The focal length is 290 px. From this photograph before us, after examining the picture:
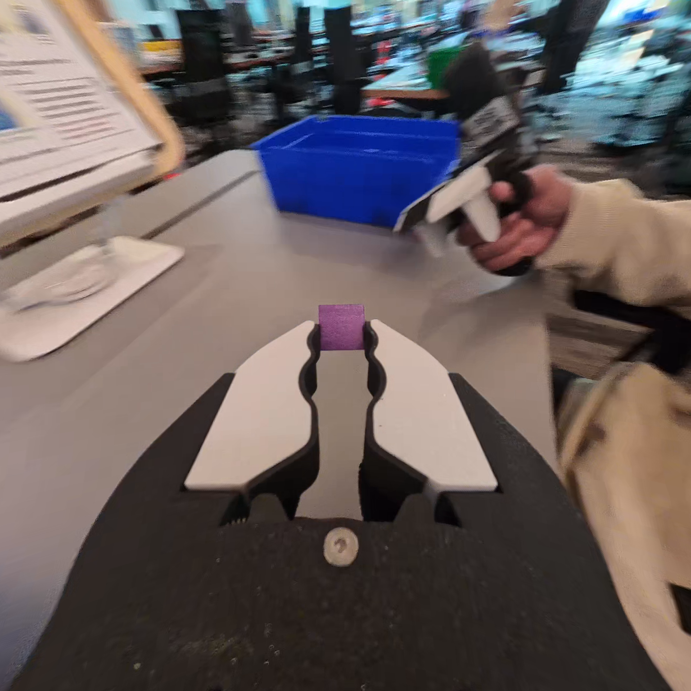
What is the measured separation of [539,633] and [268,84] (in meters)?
4.474

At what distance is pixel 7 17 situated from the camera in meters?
0.260

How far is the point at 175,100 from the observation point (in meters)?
2.405

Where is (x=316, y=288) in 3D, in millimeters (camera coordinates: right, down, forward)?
(-36, -73, 370)

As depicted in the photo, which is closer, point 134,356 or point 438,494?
point 438,494

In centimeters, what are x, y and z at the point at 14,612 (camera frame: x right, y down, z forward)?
(-19.5, 15.7, 17.1)

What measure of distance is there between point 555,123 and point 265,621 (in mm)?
5008

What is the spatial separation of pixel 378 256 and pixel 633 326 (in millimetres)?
1514

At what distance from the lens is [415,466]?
0.066 m

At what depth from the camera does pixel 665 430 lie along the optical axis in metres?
0.308

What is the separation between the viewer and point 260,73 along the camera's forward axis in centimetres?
369.7

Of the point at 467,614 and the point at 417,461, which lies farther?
the point at 417,461

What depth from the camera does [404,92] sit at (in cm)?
140.2

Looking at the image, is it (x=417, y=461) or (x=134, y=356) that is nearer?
(x=417, y=461)

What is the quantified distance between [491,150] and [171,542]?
33.1 cm

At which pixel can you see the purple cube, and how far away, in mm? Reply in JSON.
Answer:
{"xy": [341, 326], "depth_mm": 128}

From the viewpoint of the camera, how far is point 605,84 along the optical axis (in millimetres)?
4230

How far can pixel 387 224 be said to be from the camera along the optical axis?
1.511ft
